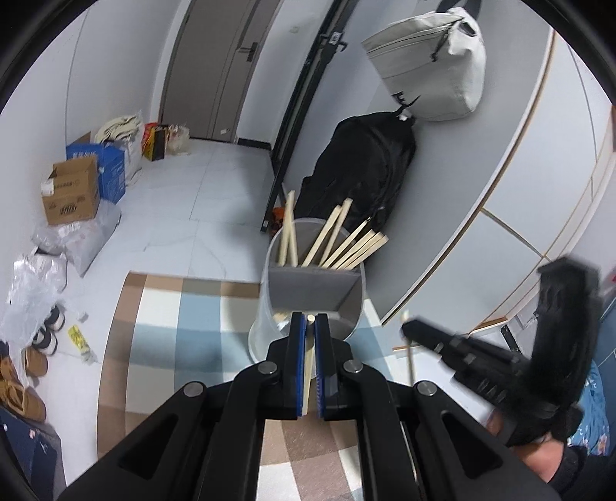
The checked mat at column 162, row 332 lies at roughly 10 inches from the camera.
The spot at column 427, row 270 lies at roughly 17 inches from the camera.
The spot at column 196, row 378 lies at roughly 10 inches from the camera.
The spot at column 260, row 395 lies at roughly 3 inches from the camera.
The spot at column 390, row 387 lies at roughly 3 inches from the camera.
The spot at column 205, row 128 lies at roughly 76 inches from the camera.
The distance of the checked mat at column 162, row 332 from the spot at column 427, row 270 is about 19 inches.
